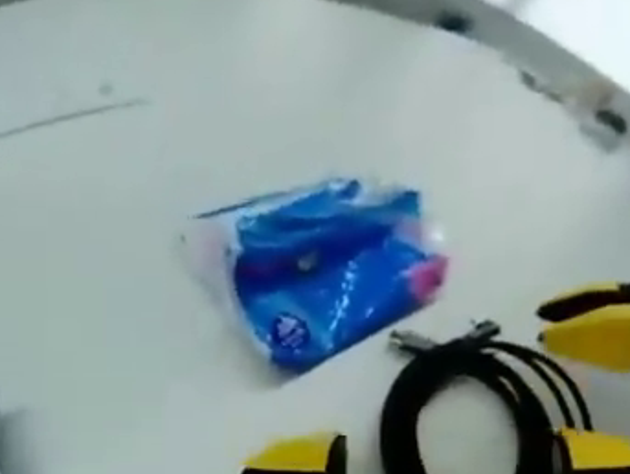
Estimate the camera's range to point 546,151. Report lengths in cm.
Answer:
53.5
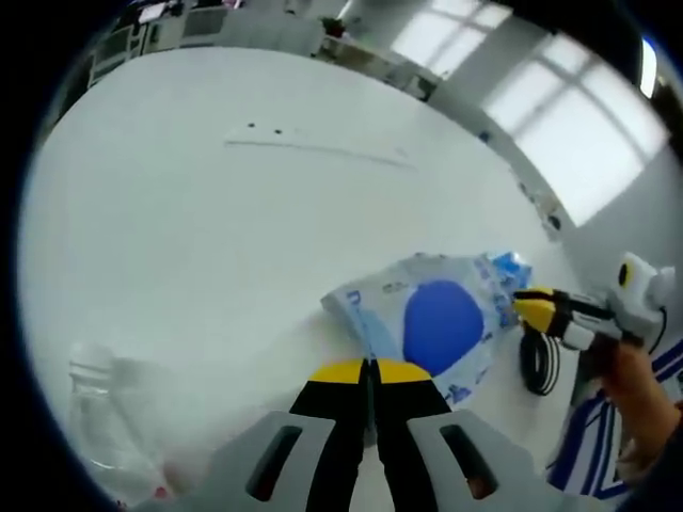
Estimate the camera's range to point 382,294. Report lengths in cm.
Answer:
15.6
